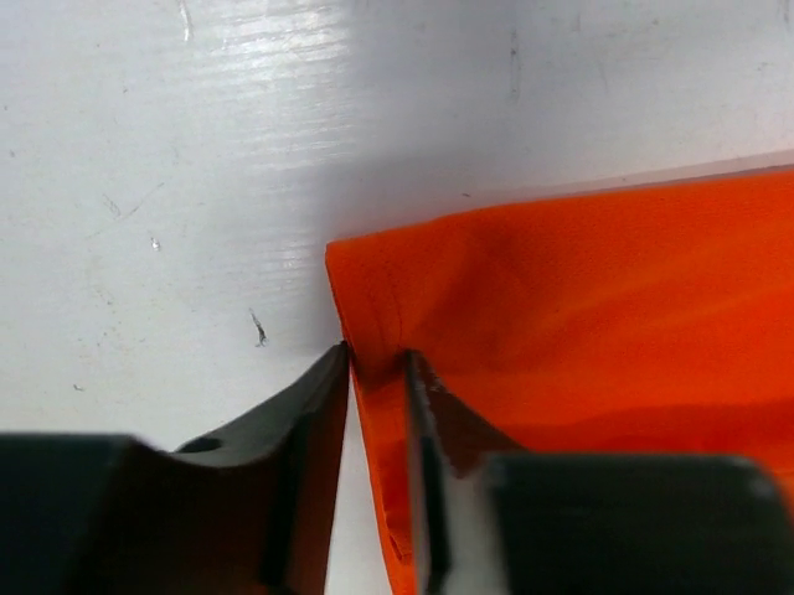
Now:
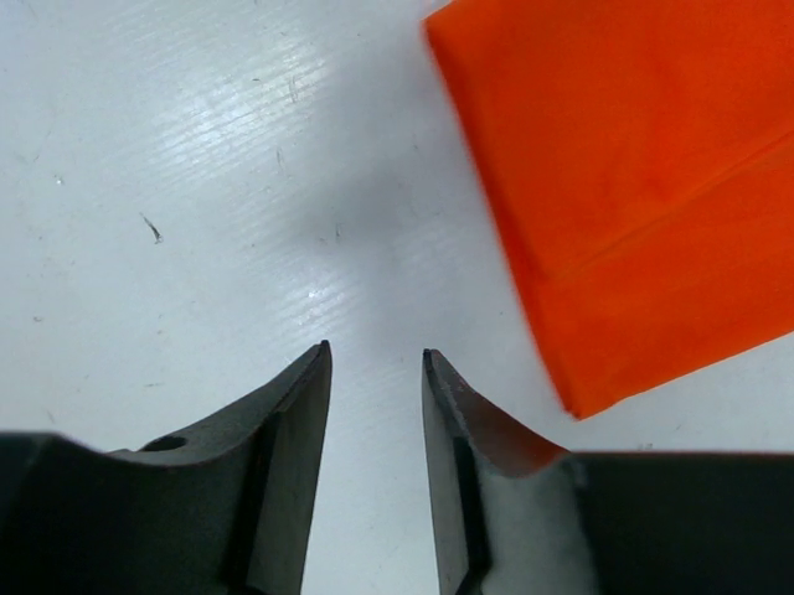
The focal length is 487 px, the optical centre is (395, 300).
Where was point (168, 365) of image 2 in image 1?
hidden
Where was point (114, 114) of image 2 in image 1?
[258, 186]
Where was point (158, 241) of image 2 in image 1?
[261, 343]
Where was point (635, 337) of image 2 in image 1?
hidden
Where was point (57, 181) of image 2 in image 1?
[153, 245]
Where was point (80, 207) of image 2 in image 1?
[172, 282]
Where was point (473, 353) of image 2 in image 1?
hidden
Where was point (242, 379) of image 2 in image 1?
hidden
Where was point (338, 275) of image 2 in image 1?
hidden
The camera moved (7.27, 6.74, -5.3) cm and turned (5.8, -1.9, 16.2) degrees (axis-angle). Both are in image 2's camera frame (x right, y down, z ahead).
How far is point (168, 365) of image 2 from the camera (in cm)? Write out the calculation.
In image 1: hidden, so can't triangulate
Depth by eye ≈ 23.3 cm
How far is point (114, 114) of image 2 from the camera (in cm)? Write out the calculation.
In image 1: (258, 186)
Lens distortion: small
Corrected for the turn = (258, 186) rotated by (-5.8, 1.9, -16.2) degrees = (258, 276)
Parallax in y = 276 − 114 = 162 px
Pixels from centre = 276 − 300 = -24 px
Depth = (focal length × move down − pixels from centre × move ahead) / parallax = (487 × 6.74 − (-24) × (-5.3)) / 162 = (3282.38 − 127.2) / 162 = 3155.18 / 162 = 19.5 cm
